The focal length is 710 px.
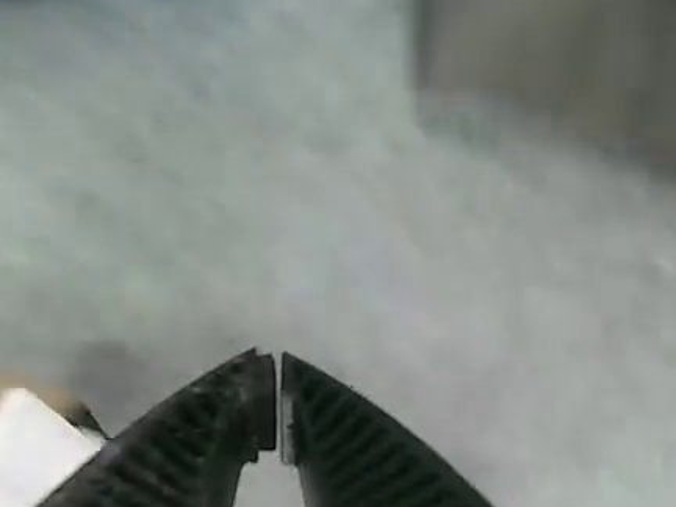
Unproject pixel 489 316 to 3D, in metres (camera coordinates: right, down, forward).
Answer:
(0.052, 0.022, 0.247)

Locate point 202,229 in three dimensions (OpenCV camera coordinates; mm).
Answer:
(-43, -8, 224)

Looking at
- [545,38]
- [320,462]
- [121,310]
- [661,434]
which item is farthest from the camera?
[661,434]

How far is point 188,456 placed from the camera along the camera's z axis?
0.103 m

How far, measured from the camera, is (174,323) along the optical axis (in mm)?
231

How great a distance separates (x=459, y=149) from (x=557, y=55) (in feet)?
0.132

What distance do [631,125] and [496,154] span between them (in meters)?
0.040

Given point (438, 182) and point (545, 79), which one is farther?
point (438, 182)

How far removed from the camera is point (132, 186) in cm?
21.7

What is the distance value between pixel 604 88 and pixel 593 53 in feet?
0.035

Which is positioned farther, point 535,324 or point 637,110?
point 535,324

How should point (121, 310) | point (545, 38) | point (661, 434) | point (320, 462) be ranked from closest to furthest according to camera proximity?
point (320, 462) → point (545, 38) → point (121, 310) → point (661, 434)

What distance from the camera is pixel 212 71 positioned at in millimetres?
211

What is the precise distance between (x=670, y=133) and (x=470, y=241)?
0.226ft

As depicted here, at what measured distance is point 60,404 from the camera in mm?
234

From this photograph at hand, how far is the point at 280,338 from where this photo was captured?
0.238 m

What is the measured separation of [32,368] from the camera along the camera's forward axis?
230 millimetres

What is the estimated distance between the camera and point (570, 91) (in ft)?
0.681

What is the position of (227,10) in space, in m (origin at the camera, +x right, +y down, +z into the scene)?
(-0.032, -0.070, 0.207)

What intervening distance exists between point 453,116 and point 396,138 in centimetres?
1.9

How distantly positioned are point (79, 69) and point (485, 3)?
0.116 metres

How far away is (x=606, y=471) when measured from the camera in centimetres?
27.3

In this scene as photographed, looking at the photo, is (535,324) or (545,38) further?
(535,324)
